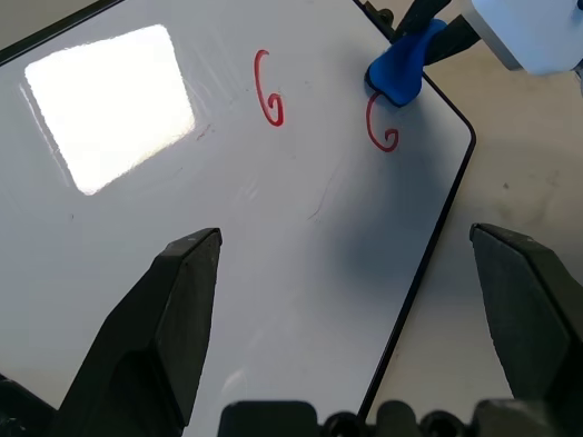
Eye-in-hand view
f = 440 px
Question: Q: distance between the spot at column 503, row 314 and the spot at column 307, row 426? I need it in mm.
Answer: 60

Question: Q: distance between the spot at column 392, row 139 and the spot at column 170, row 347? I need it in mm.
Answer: 216

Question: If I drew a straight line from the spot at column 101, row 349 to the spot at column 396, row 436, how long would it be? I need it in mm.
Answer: 51

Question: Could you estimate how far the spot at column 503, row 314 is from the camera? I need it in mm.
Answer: 100

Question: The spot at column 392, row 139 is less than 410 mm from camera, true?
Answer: yes

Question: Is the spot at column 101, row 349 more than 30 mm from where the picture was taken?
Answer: yes

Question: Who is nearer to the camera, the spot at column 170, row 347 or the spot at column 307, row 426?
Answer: spot at column 307, row 426

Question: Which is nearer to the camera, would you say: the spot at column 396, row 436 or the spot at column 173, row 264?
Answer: spot at column 396, row 436

